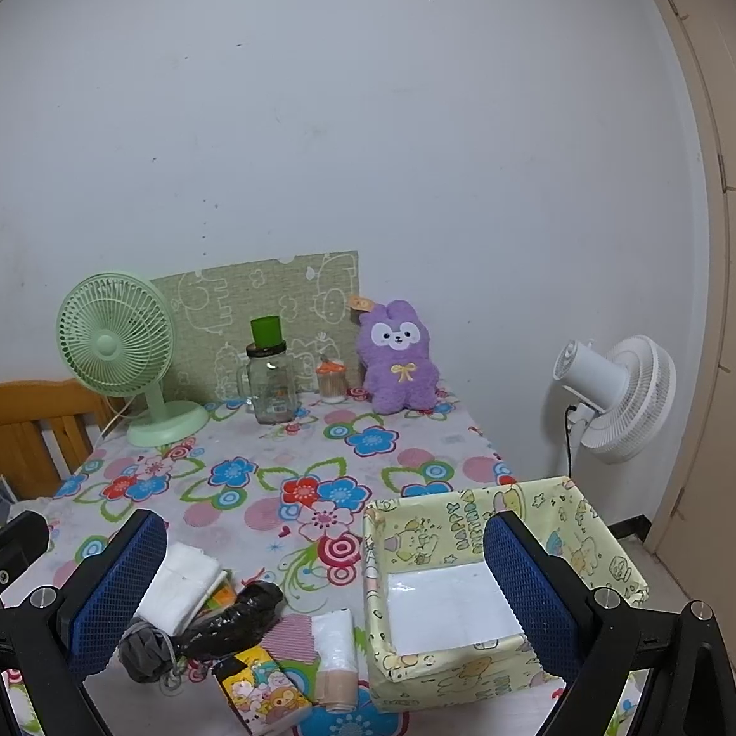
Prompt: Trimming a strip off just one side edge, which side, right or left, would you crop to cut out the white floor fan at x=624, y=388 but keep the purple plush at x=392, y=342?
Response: right

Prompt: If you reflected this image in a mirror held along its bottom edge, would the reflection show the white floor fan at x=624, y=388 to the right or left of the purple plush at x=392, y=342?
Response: right

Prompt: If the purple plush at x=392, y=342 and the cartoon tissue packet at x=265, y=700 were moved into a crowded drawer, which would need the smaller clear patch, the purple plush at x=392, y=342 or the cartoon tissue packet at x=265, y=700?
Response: the cartoon tissue packet

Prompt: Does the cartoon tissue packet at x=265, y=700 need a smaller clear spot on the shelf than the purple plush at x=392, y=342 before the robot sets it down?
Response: yes

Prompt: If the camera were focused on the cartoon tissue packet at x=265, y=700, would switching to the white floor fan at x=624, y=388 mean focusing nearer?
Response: no

